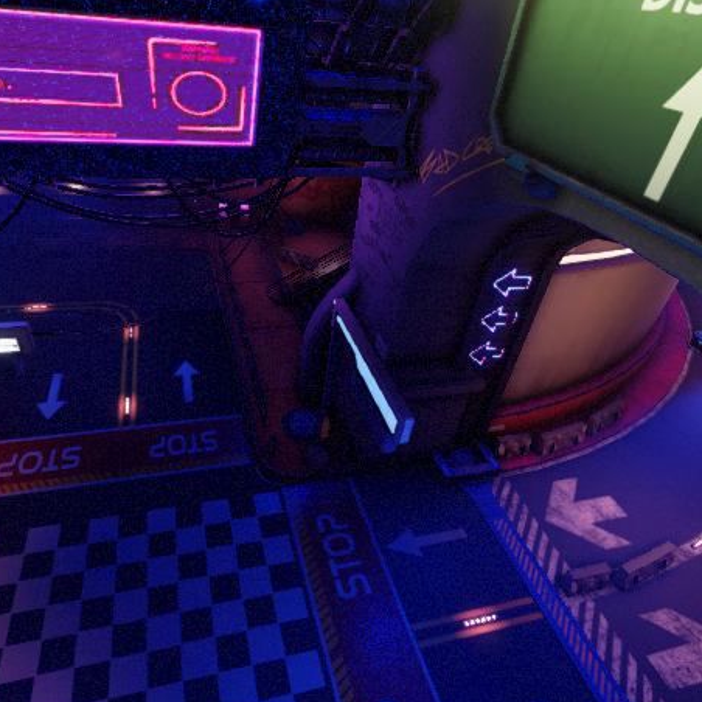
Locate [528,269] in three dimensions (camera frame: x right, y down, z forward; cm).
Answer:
(564, -265, 1662)

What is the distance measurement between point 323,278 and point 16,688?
2161 centimetres

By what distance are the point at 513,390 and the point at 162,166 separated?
16.1m

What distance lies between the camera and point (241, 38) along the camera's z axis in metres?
9.79

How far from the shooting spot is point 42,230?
31705 mm

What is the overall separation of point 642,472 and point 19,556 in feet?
76.5

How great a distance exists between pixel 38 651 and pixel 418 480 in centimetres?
1324

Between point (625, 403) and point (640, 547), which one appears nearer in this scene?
point (640, 547)

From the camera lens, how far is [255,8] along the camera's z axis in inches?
372

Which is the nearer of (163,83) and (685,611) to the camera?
(163,83)

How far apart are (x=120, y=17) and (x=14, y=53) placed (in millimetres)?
2139

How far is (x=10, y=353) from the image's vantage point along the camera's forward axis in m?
12.1

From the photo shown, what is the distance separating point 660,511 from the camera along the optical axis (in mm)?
20203

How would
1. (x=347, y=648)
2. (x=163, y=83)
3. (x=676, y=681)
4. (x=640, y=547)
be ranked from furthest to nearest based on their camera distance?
(x=640, y=547)
(x=676, y=681)
(x=347, y=648)
(x=163, y=83)

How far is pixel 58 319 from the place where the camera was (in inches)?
962

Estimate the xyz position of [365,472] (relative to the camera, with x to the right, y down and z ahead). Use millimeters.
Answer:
(474, 4695, 19416)

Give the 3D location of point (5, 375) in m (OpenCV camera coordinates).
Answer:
(-9.20, 0.63, 12.39)

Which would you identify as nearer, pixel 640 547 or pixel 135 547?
pixel 135 547

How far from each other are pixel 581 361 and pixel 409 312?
34.4 ft

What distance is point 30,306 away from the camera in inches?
982

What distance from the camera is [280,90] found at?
429 inches

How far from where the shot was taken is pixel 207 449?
19.1 m

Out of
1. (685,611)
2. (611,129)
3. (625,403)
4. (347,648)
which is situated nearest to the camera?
(611,129)
